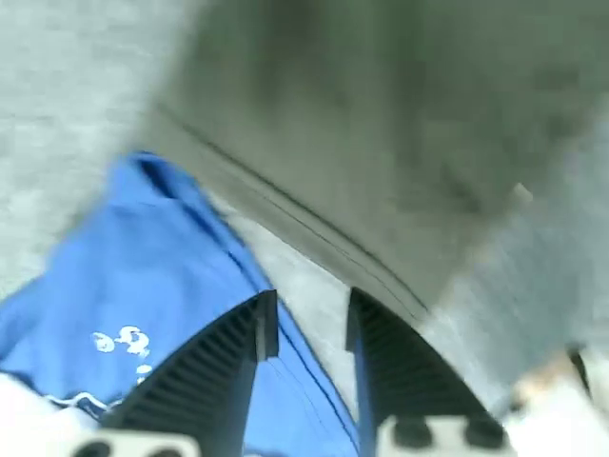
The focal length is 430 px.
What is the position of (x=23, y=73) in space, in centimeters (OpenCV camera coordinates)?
(-13.2, -7.4, 20.3)

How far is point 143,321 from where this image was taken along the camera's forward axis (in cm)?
22.7

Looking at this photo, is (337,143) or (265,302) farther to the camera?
(337,143)

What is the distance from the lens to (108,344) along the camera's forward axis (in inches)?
9.37

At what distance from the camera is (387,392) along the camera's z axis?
0.088 metres

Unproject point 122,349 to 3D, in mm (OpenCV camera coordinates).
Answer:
(-100, 66, 239)

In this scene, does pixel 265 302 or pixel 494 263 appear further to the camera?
pixel 494 263

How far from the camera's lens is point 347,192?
0.681 ft

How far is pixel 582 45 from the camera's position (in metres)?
0.179

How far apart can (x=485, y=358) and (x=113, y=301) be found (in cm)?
19.7

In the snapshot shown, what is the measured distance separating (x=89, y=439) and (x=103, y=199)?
0.556ft

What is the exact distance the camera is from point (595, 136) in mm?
190

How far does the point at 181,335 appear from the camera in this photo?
22.9cm

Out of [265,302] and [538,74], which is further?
[538,74]

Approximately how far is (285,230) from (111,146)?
0.095m

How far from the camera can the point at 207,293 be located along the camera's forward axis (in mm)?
223

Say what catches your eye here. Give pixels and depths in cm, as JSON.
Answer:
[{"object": "blue shirt", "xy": [125, 287], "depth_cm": 21.8}]

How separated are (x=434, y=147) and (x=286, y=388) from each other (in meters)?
0.152
